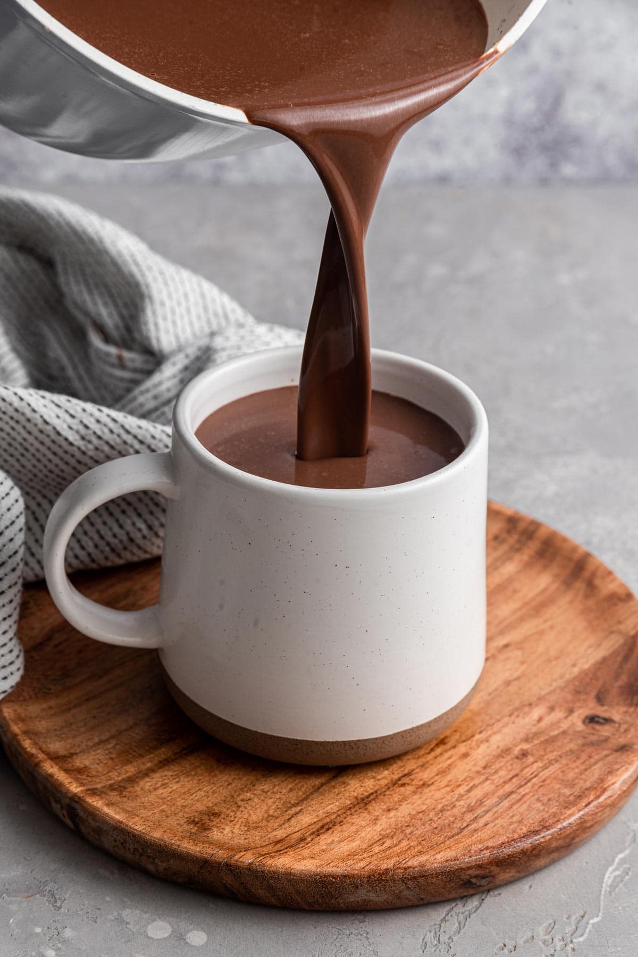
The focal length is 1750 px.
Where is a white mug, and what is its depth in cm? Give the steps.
Position in the image: (304, 581)
Edge pixels: (48, 523), (484, 623)
Span in pixels = sqrt((484 - 48)^2 + (623 - 523)^2) = 447 px
True span: about 12.4 cm
Depth = focal length * true span / span in pixels = 1750 * 12.4 / 447 = 48.5 cm
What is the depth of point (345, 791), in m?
0.487
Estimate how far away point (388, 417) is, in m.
0.525
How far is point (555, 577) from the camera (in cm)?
58.0
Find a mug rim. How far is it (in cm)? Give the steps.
Position in the image: (327, 492)
Edge pixels: (175, 429), (485, 437)
Span in pixels = sqrt((485 - 175)^2 + (437 - 429)^2) = 310 px
True span: about 8.5 cm
Depth = focal length * true span / span in pixels = 1750 * 8.5 / 310 = 48.0 cm
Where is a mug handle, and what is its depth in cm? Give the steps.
Position in the image: (64, 528)
Edge pixels: (95, 637), (114, 459)
Span in pixels = sqrt((114 - 95)^2 + (637 - 459)^2) = 179 px
True span: about 5.0 cm
Depth = focal length * true span / span in pixels = 1750 * 5.0 / 179 = 48.9 cm
